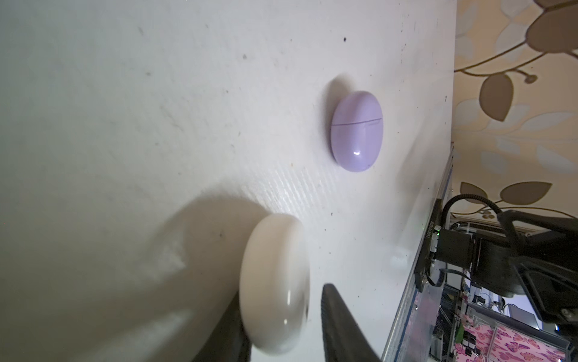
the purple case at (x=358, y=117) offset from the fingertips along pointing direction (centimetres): 6
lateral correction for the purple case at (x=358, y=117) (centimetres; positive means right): +4
